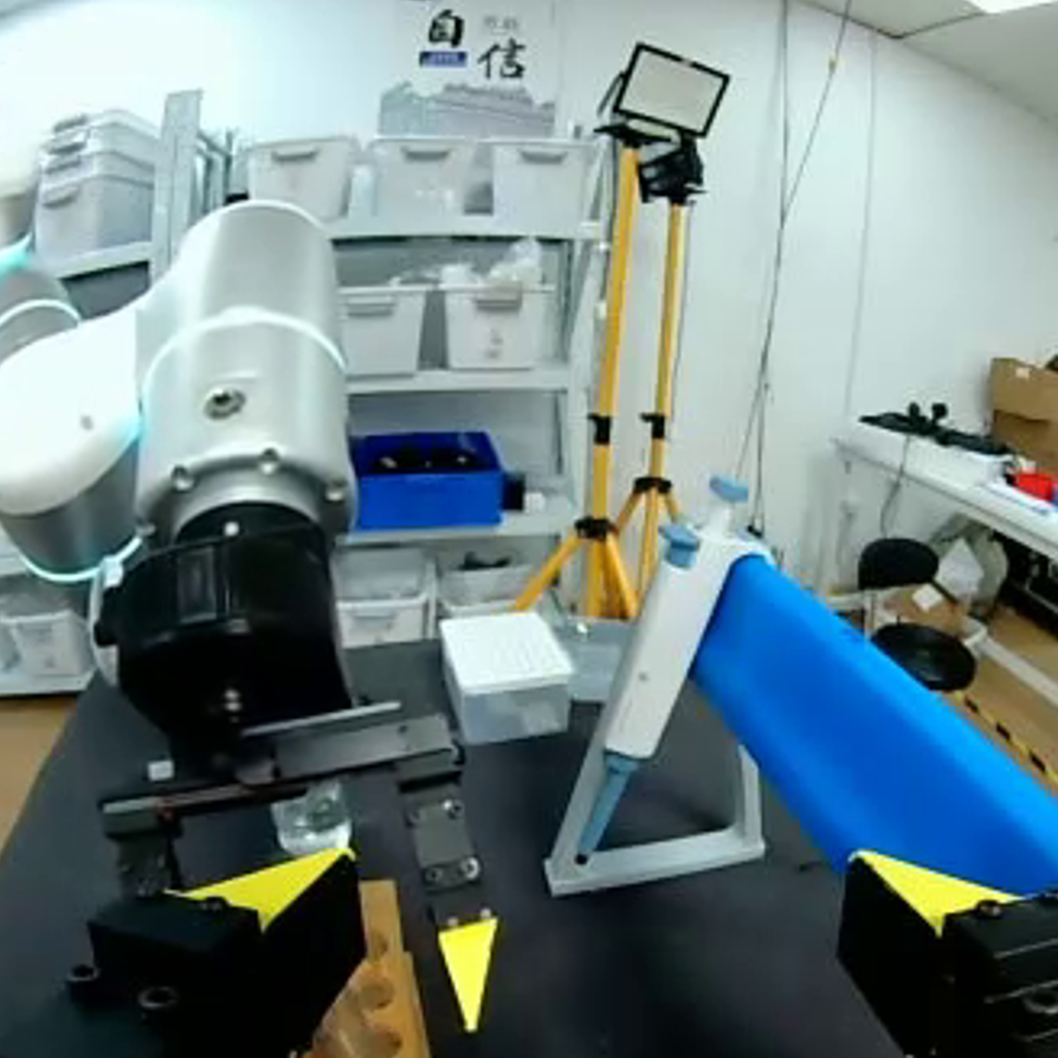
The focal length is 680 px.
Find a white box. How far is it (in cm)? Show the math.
Pixel: (504, 659)
Endpoints: (450, 684), (571, 667)
Apparent span = √((571 − 450)² + (684 − 667)²) = 122 px
Real span ≈ 11.0 cm
Depth = focal length × real span ÷ apparent span = 680 × 11.0 ÷ 122 = 61.3 cm
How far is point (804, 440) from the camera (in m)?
2.687
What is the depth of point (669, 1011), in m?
0.366
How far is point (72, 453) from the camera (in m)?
0.234
